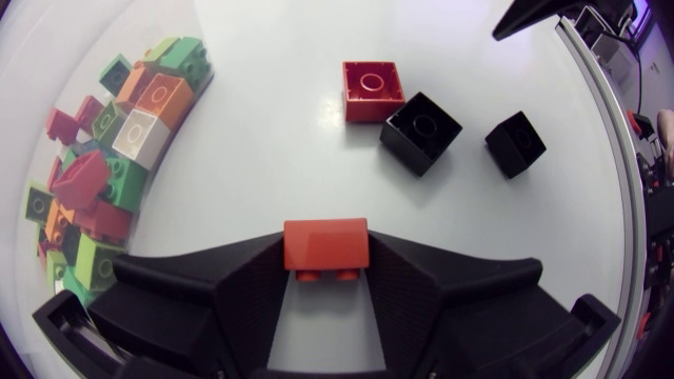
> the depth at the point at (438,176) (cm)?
12.5
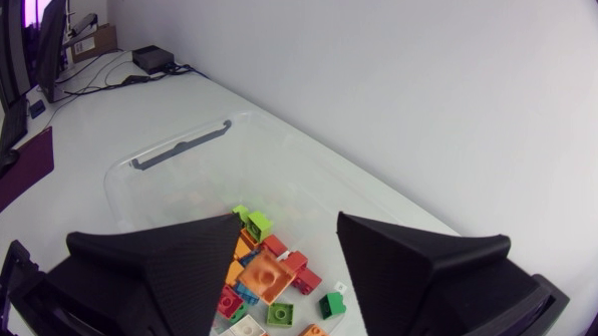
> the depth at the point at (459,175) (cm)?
38.2
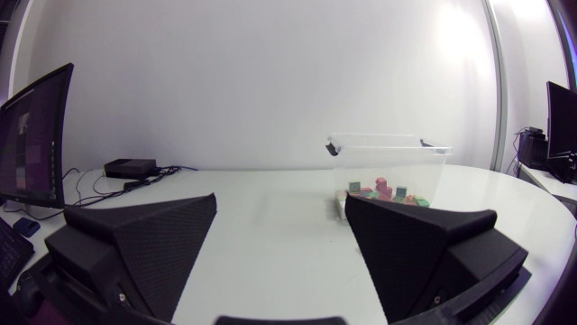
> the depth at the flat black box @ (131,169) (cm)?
64.8
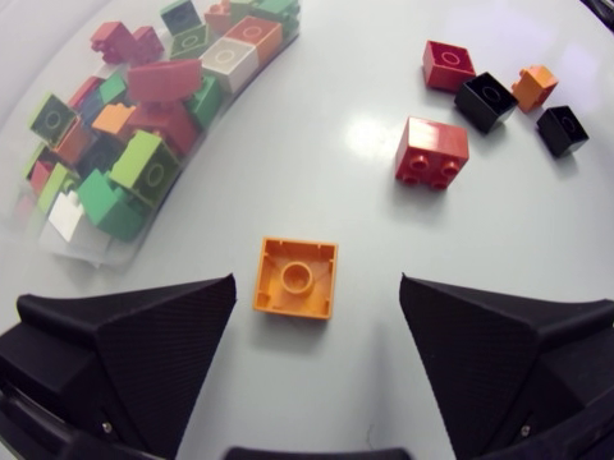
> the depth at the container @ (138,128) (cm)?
11.1
